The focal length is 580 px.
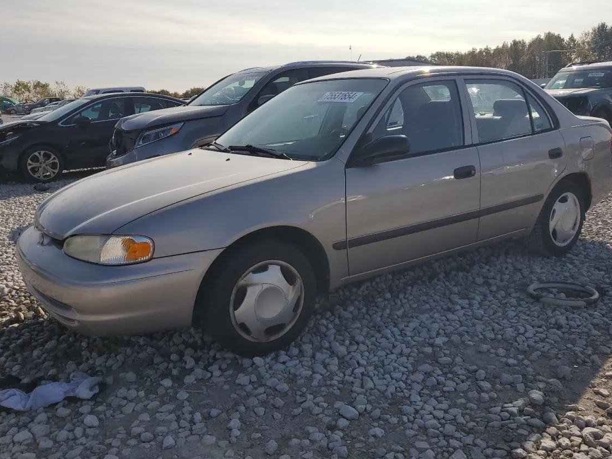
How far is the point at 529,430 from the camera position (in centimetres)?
274

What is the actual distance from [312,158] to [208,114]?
4.23 metres

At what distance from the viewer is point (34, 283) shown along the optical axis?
3.42 meters

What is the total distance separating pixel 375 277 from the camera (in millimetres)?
4521

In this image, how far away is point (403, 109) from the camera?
4188mm

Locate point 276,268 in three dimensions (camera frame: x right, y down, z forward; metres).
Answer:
(-0.18, 0.23, 3.48)

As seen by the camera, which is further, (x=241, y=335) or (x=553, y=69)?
(x=553, y=69)

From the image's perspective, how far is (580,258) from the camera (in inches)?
204

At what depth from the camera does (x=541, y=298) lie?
4.25 m

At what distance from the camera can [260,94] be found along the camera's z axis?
7.88m

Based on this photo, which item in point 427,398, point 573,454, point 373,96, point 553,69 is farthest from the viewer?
point 553,69

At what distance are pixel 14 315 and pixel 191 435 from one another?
6.90ft

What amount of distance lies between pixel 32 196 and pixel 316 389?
313 inches

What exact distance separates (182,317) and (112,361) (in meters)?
0.63

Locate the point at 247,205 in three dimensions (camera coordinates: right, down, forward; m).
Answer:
(-0.33, -0.14, 3.35)

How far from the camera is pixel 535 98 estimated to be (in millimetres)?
5002

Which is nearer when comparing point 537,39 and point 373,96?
point 373,96

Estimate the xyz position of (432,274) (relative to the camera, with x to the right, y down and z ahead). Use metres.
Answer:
(1.05, 0.38, 4.83)

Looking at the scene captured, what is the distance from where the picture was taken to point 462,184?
14.0ft

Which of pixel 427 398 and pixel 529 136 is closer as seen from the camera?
pixel 427 398

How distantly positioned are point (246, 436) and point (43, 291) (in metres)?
1.45

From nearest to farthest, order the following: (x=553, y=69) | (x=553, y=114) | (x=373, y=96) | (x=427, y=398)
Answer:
1. (x=427, y=398)
2. (x=373, y=96)
3. (x=553, y=114)
4. (x=553, y=69)

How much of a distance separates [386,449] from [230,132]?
284cm
